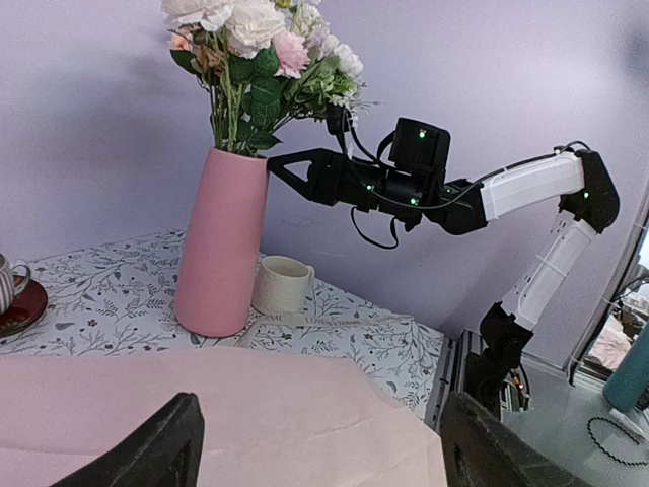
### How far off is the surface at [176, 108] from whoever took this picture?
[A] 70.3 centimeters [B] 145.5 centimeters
A

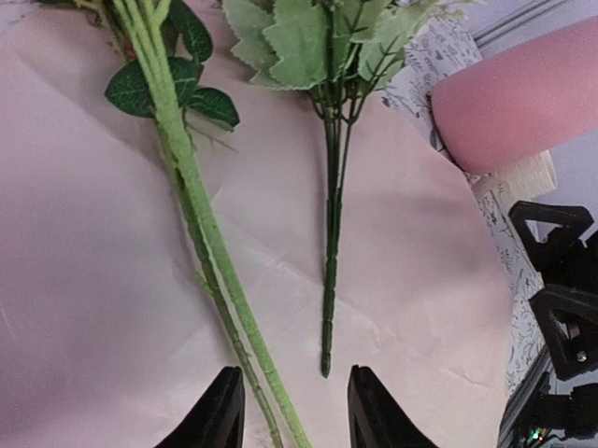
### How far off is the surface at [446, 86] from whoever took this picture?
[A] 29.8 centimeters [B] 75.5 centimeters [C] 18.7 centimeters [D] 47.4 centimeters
A

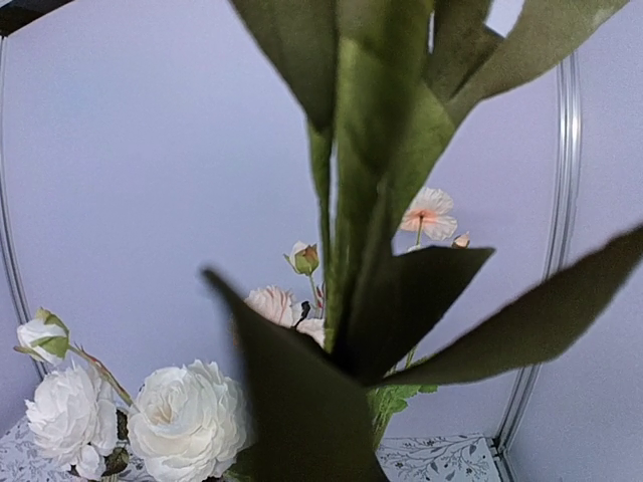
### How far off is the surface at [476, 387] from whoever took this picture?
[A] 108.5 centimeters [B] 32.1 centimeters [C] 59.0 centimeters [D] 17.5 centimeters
C

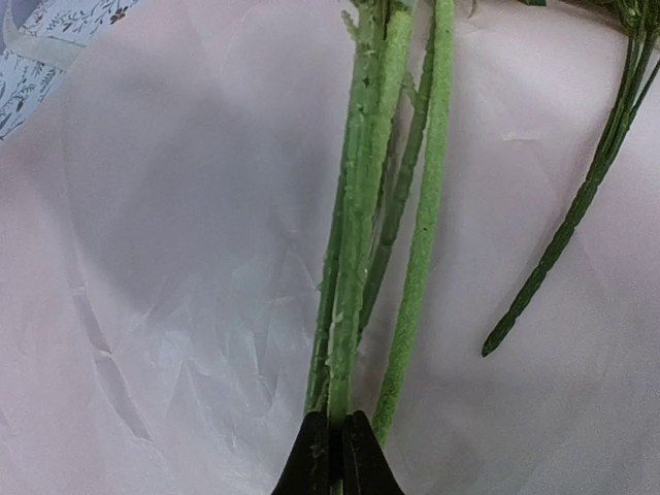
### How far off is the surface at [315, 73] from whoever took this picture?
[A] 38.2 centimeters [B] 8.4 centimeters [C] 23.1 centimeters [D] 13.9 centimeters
D

